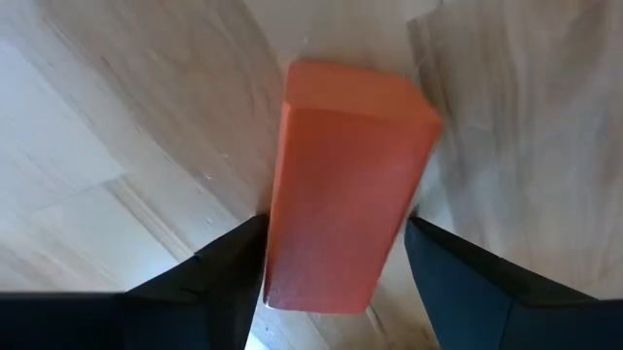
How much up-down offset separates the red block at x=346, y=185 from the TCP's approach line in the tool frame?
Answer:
Up by 3 centimeters
